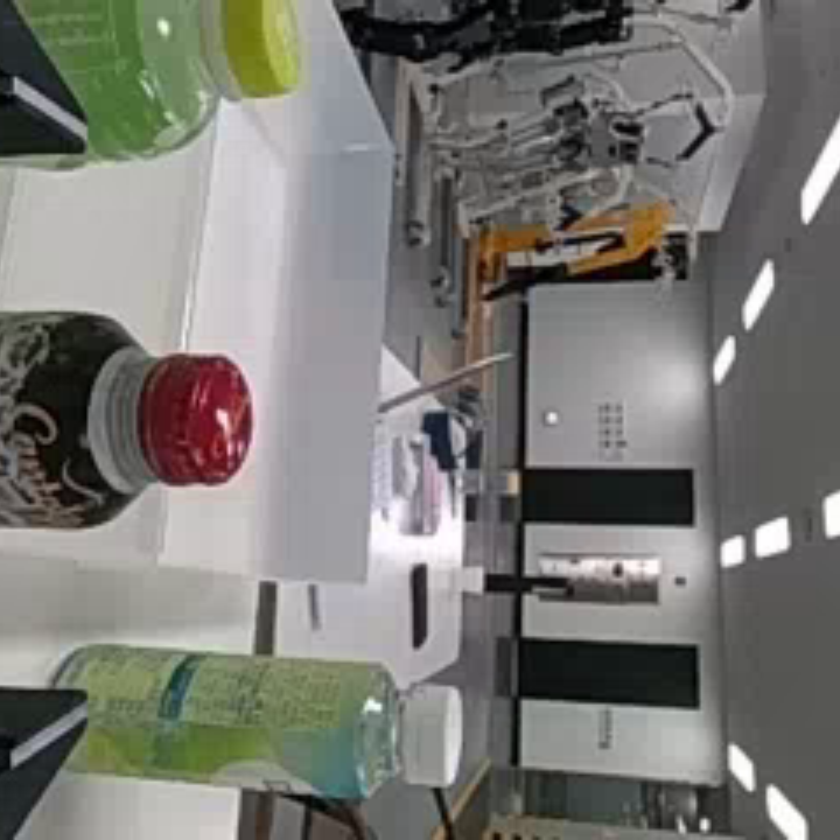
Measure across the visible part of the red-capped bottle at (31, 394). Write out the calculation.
Actual size: about 6.3 cm
Edge pixels: (31, 313), (31, 526)
Size in pixels = 526 - 313 = 213 px
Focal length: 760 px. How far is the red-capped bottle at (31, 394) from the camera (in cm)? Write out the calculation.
Depth = focal length * actual size / size in pixels = 760 * 6.3 / 213 = 22.5 cm
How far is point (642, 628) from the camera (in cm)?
1021.2
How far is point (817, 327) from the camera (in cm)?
585.9
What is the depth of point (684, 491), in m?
10.520
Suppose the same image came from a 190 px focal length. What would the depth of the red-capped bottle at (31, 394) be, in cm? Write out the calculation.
Depth = focal length * actual size / size in pixels = 190 * 6.3 / 213 = 5.6 cm
